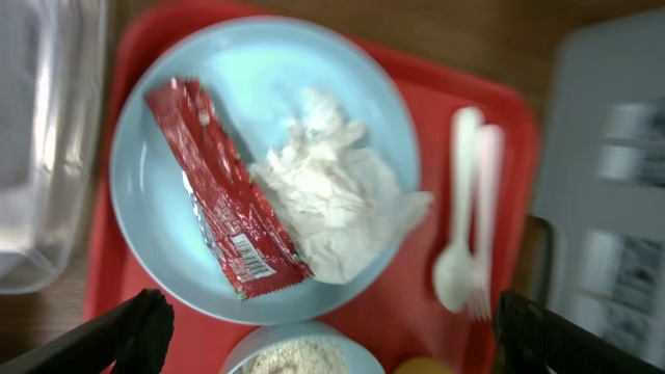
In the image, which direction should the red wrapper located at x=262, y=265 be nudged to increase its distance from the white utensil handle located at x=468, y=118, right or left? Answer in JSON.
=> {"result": "left"}
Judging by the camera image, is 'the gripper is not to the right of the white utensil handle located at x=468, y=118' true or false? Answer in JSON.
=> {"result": "true"}
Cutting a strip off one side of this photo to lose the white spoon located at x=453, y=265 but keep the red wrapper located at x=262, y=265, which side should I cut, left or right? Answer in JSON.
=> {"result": "right"}
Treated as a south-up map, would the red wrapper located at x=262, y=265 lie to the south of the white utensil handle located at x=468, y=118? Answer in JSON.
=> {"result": "no"}
